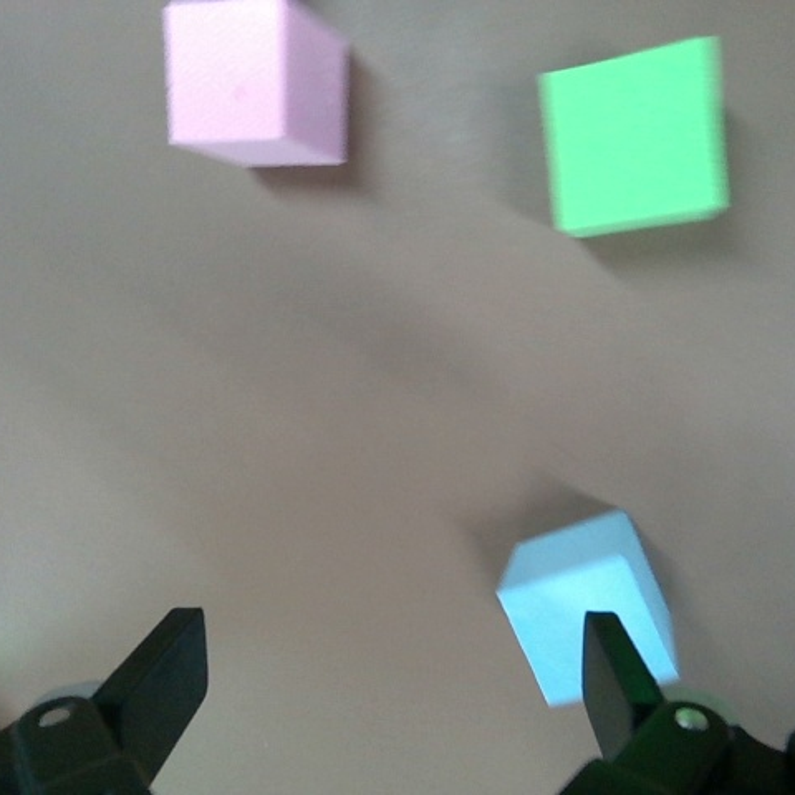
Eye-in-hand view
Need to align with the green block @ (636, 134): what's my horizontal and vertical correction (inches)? right: 3.4 in, up: 6.2 in
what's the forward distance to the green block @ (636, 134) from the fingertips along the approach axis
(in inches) about 3.6 in
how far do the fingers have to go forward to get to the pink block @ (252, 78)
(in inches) about 5.4 in
